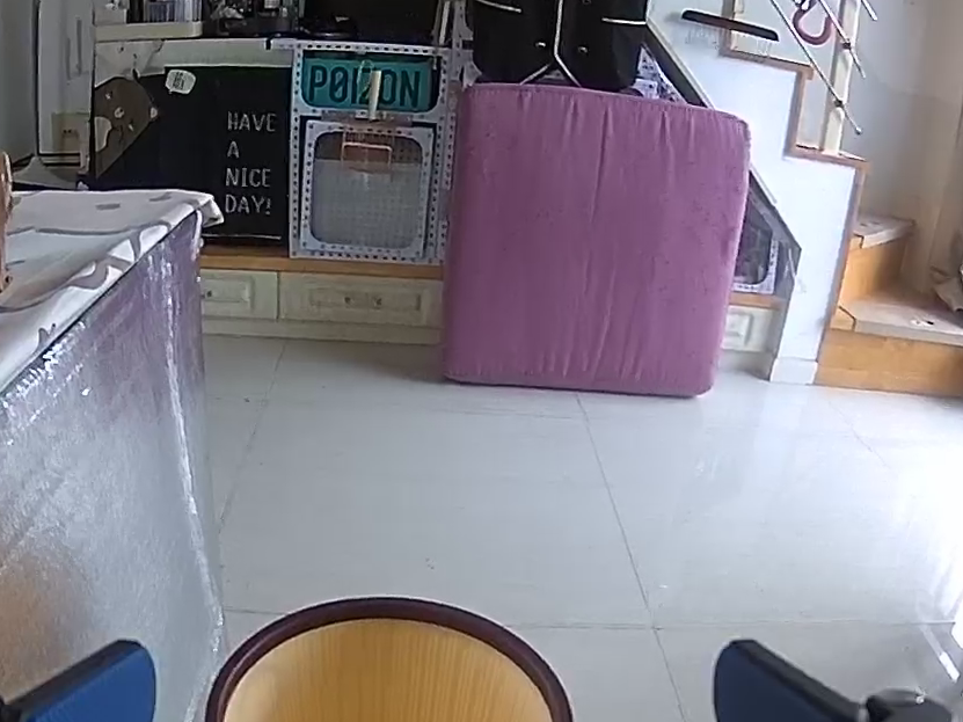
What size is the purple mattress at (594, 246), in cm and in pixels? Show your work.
Physical size ≈ 74.8 cm
Edges: (583, 389), (607, 93)
Size in pixels = √((607 − 583)² + (389 − 93)²) = 297 px
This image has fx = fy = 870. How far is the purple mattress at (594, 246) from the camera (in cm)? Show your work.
Distance = focal length × physical size ÷ size in pixels = 870 × 74.8 ÷ 297 = 219.1 cm
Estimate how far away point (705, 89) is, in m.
2.053
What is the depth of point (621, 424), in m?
2.101
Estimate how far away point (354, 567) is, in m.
1.524
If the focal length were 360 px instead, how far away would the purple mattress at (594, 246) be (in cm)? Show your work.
Distance = focal length × physical size ÷ size in pixels = 360 × 74.8 ÷ 297 = 90.7 cm
